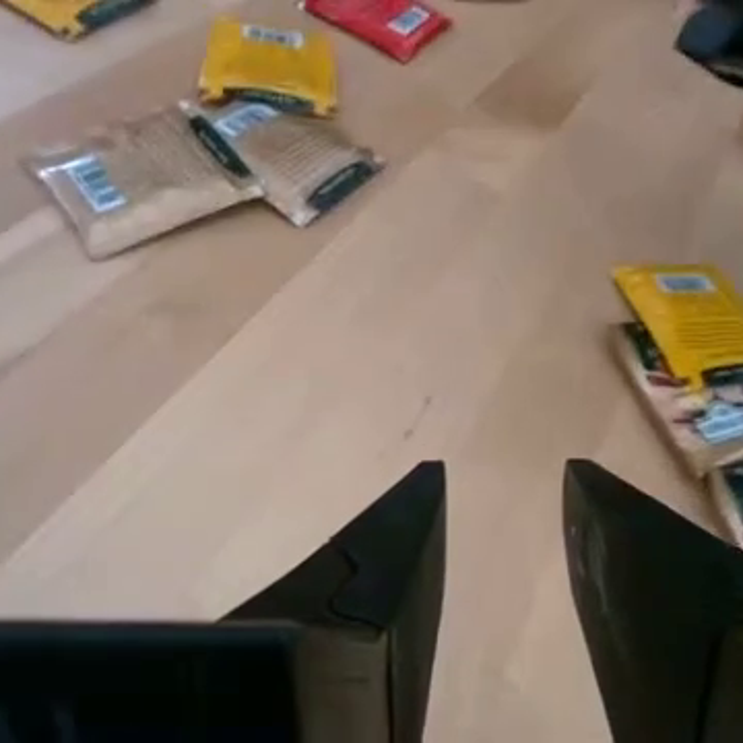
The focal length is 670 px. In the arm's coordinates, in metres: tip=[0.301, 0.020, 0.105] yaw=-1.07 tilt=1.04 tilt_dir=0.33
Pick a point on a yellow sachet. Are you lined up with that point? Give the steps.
Yellow sachet: at (269, 65)
Spot straight below the gripper: (371, 672)
Error right in the picture ≈ -0.076 m
Error up in the picture ≈ 0.280 m
Picture right, in the arm's axes = (cos(yaw), sin(yaw)) = (cos(-1.07), sin(-1.07)) = (0.480, -0.877)
Picture up, in the arm's axes = (-sin(yaw), cos(yaw)) = (0.877, 0.480)
Move = error right · picture right + error up · picture up = -0.076 · (0.480, -0.877) + 0.280 · (0.877, 0.480) = (0.209, 0.201) m
Target = tip + move = (0.301, 0.020) + (0.209, 0.201) = (0.510, 0.221) m
Distance to move = √(0.209² + 0.201²) = 0.290 m
Lined up (within 0.02 m)? 0.290 ≥ 0.02, so no
